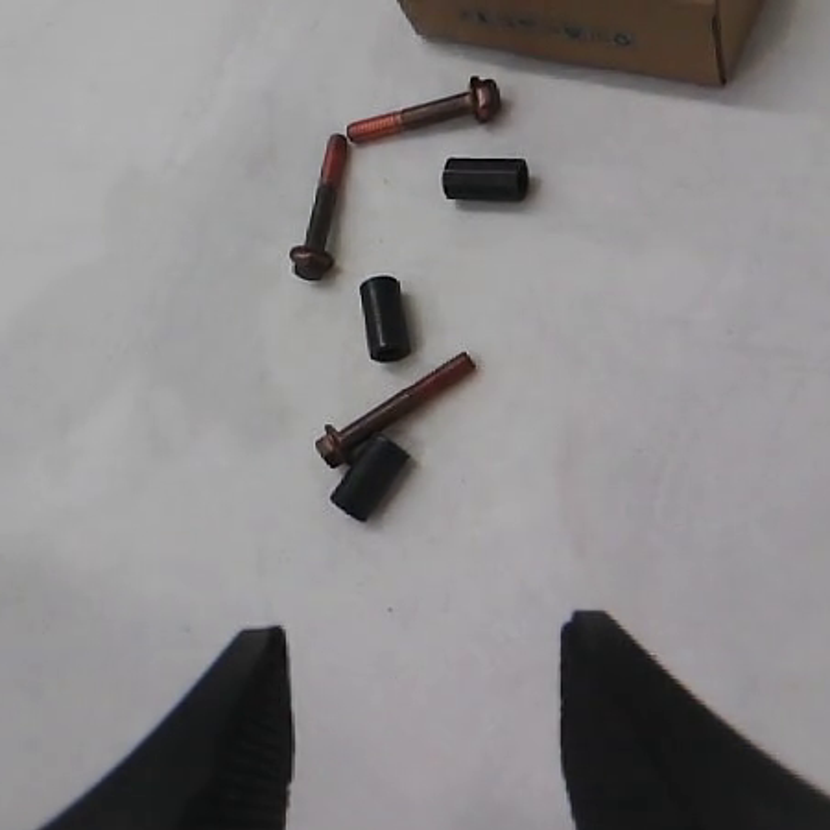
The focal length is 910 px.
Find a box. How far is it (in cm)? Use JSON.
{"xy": [688, 41], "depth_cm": 32.7}
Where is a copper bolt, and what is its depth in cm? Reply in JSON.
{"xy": [312, 259], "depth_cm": 38.2}
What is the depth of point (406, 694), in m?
0.334
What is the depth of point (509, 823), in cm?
31.0
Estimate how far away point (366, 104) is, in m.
0.405
